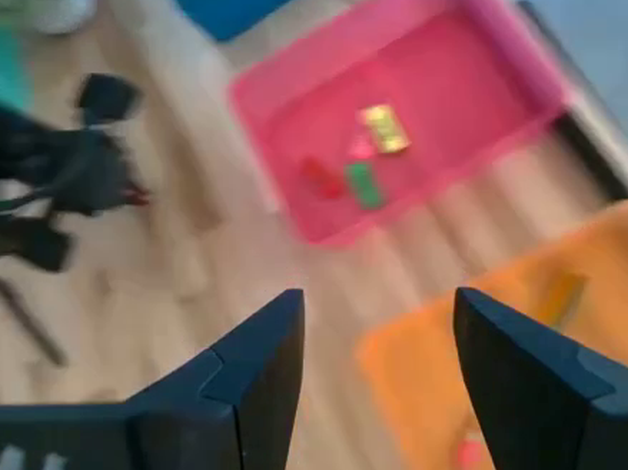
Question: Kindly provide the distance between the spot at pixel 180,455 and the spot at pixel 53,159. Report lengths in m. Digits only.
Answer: 0.354

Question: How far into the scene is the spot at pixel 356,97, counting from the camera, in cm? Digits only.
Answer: 47.6

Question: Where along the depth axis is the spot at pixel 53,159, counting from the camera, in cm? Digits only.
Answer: 34.1

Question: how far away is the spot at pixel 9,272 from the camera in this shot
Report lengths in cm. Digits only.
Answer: 53.7

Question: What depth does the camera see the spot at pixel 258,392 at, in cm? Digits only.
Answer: 6.7

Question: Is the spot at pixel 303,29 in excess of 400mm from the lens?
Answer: Yes.

